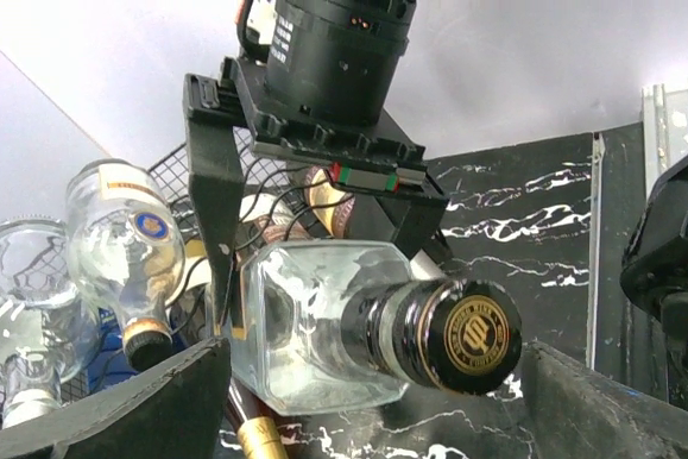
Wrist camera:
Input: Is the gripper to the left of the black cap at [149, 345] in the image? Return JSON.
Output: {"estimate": false}
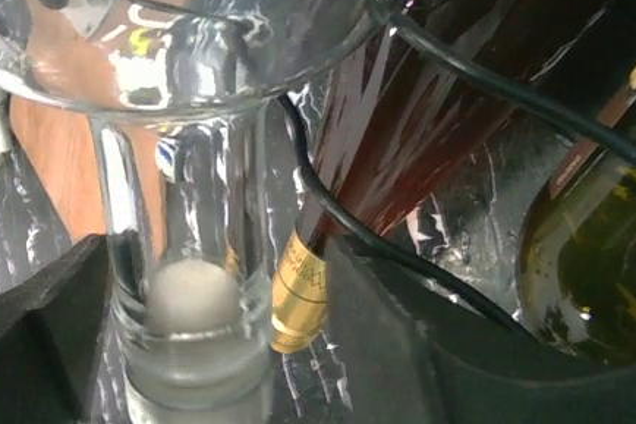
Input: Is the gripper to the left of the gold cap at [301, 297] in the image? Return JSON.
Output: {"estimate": true}
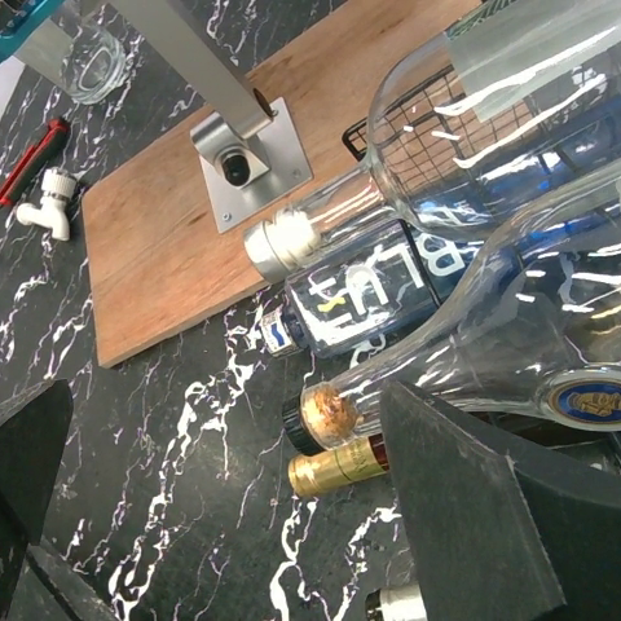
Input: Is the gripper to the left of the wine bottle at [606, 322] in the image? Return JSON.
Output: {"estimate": true}
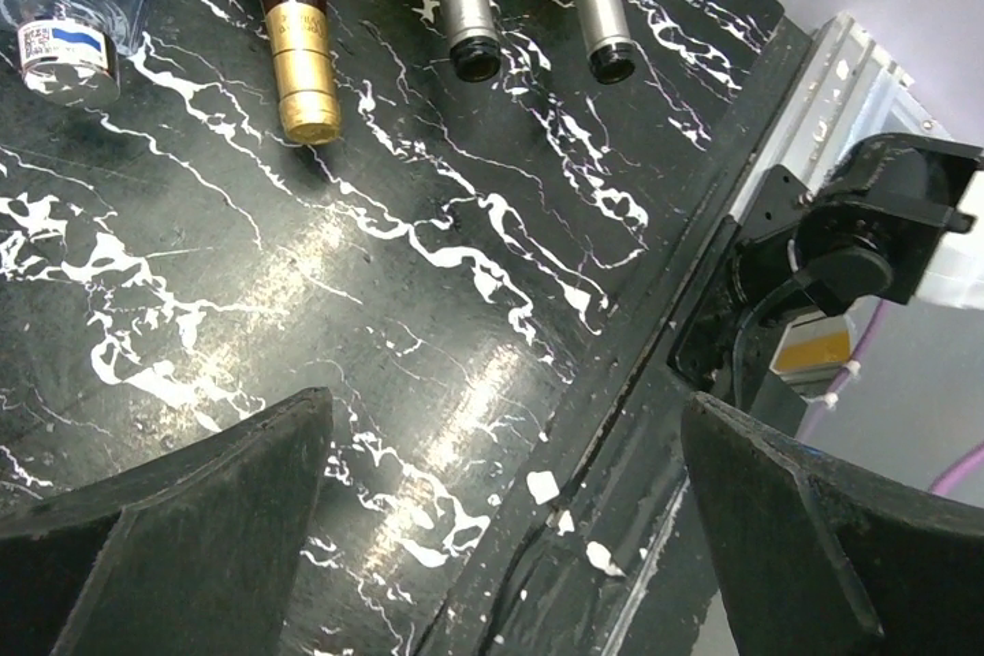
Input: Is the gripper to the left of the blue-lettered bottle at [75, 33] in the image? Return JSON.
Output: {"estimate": false}
